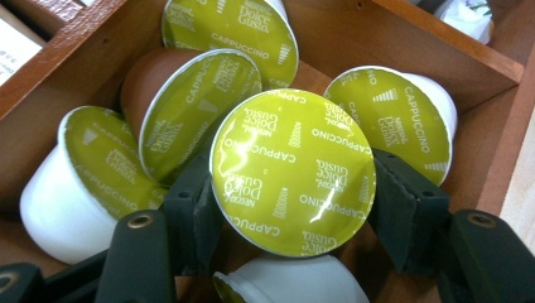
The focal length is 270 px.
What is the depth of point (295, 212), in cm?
7.2
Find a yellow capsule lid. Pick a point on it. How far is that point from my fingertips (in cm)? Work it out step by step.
Where the fingertips would meet: at (290, 169), depth ≈ 11.4 cm
Yellow capsule lid: at (292, 167), depth ≈ 7.3 cm
Ahead = object depth - fingertip depth = 7.3 - 11.4 = -4.1 cm
Right of the fingertips ≈ -0.3 cm
Down from the fingertips ≈ -0.3 cm
Distance = √(ahead² + right² + down²) = √((-4.1)² + (-0.3)² + (-0.3)²) = 4.1 cm
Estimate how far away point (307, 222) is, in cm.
7.2
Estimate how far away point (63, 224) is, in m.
0.070
